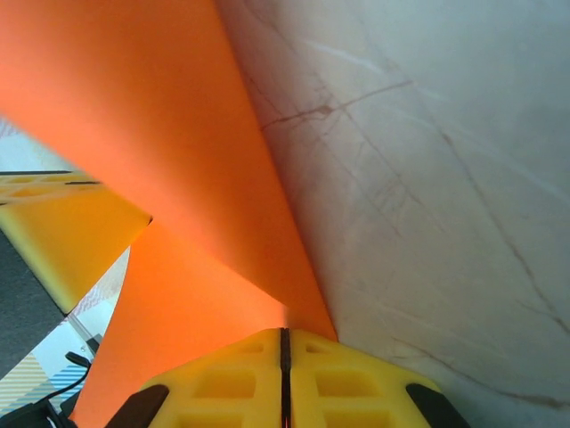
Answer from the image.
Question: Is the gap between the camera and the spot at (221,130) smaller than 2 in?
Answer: no

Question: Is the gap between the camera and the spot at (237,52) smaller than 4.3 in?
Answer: yes

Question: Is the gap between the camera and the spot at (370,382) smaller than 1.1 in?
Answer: no

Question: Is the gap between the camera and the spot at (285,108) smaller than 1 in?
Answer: no

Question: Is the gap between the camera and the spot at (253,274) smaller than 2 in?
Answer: no

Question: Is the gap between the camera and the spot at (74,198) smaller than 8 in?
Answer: yes

